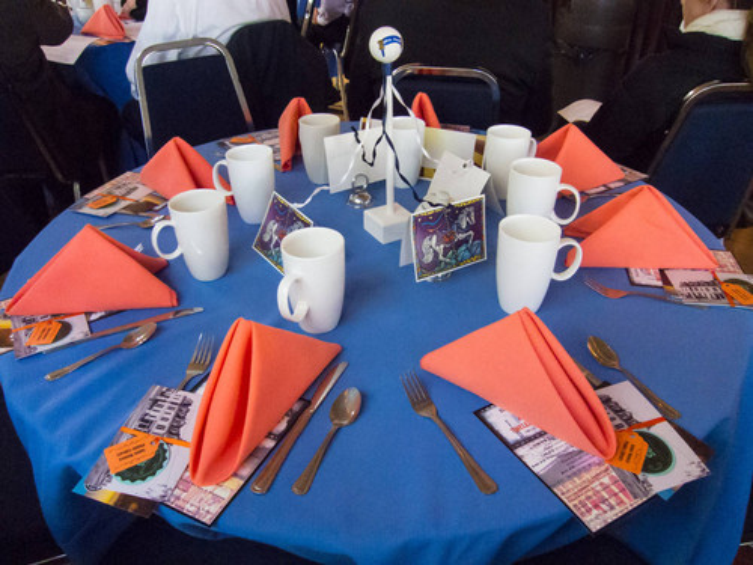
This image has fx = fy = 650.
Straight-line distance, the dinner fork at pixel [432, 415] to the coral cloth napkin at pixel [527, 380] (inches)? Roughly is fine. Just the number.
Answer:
4
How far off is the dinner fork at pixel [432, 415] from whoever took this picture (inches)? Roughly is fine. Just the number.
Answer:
27
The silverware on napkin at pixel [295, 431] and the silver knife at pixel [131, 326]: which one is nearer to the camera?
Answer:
silverware on napkin
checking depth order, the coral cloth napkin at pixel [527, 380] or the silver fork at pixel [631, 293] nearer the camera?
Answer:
coral cloth napkin
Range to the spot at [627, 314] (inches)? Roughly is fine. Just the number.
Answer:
32
